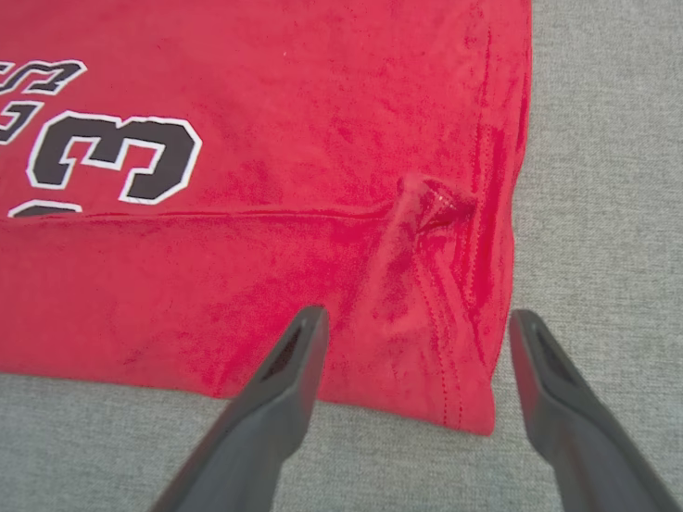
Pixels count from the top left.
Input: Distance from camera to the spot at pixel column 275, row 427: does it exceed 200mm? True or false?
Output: False.
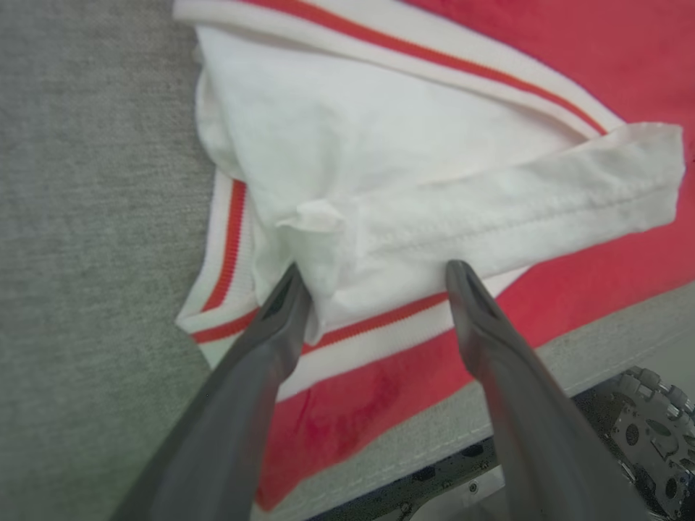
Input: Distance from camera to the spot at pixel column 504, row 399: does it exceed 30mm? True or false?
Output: True.
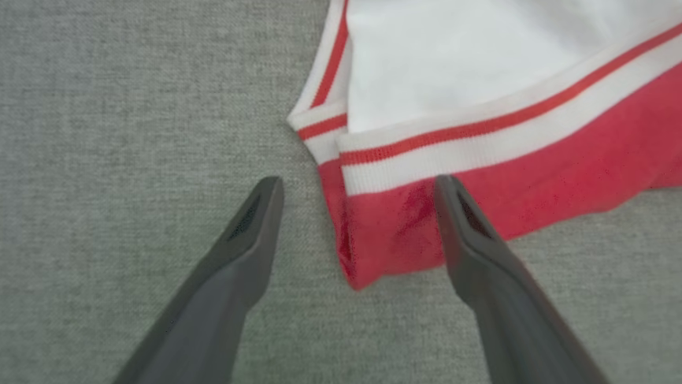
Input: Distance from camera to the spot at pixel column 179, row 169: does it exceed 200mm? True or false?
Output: False.
